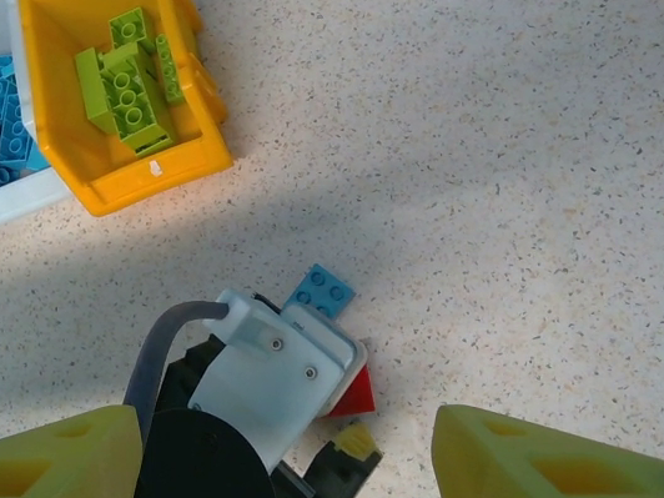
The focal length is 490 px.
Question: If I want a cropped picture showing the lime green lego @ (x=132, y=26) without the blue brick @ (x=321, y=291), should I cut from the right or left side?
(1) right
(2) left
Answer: (1)

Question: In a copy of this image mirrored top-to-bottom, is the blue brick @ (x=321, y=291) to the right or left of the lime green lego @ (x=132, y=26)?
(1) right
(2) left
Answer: (1)

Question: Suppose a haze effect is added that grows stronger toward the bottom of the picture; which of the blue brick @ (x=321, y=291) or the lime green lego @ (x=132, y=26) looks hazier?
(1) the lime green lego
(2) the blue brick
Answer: (2)

